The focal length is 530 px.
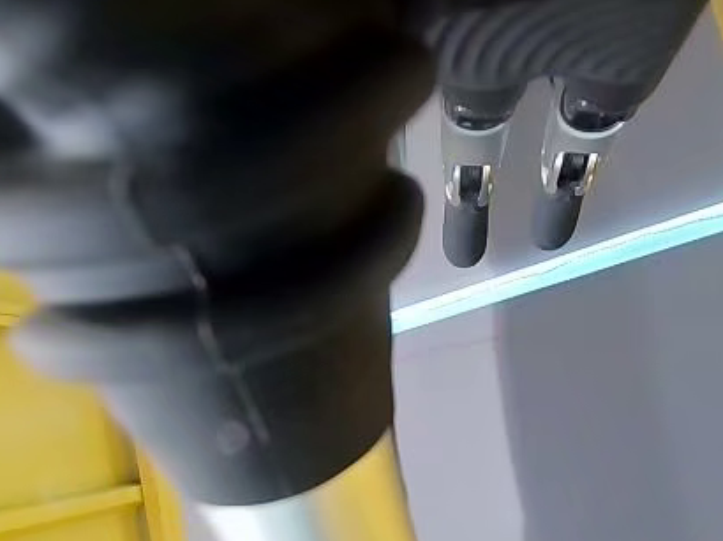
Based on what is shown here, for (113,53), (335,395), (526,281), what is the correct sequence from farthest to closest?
(526,281) > (335,395) > (113,53)

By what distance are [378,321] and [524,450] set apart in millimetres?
726

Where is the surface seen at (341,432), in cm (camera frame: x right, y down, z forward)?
(-0.3, 2.3, 7.3)

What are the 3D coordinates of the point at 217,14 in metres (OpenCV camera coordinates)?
(-0.011, -0.020, 0.046)

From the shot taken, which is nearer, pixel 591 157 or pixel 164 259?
pixel 164 259

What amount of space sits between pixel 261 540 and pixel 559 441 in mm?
701

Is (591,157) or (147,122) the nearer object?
(147,122)

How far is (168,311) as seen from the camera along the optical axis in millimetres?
58

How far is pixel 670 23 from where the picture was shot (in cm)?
7.3

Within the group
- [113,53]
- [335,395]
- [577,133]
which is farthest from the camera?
[577,133]

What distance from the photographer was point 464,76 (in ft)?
0.267

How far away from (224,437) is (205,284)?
0.023m

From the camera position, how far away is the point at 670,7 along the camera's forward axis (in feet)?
0.231

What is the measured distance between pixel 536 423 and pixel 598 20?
2.352ft

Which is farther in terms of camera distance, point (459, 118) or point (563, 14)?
point (459, 118)

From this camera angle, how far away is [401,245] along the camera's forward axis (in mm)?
67

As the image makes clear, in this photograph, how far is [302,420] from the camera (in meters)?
0.069

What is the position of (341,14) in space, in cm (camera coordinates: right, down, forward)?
(-0.2, -2.3, 5.3)

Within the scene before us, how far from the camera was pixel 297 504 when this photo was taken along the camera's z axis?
77 millimetres

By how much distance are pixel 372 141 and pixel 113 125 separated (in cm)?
2.4

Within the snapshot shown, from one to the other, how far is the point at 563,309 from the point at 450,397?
0.213m

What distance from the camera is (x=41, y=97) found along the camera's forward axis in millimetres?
46

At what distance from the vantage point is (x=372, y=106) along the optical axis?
0.058 m
